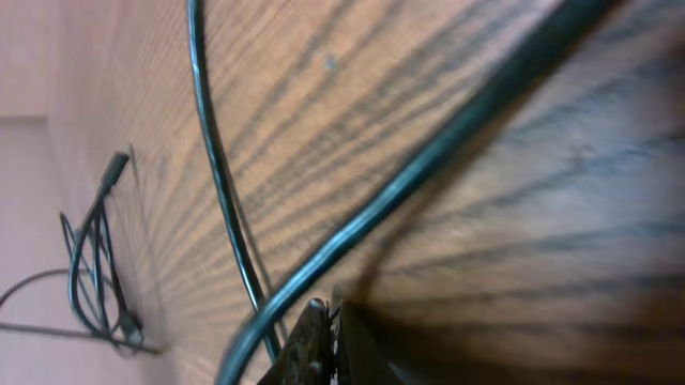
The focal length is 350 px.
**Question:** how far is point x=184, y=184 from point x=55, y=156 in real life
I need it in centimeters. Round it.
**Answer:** approx 58 centimeters

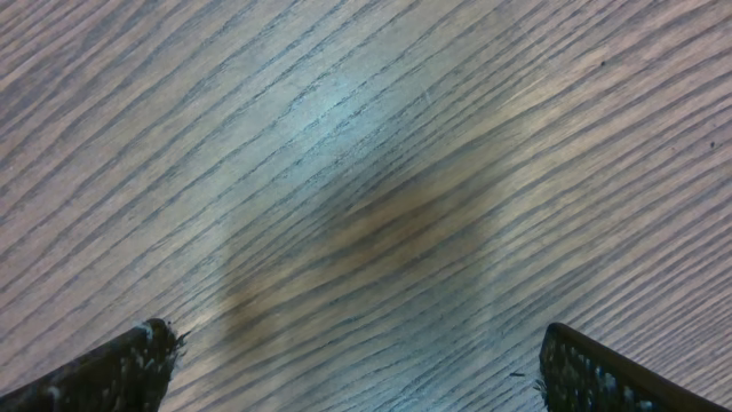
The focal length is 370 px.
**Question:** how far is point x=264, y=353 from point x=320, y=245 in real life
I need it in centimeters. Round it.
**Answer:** approx 5 centimeters

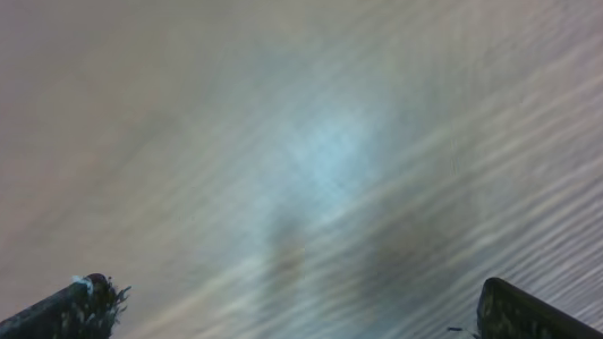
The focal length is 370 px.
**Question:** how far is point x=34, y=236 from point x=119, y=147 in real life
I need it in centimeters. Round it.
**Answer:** approx 9 centimeters

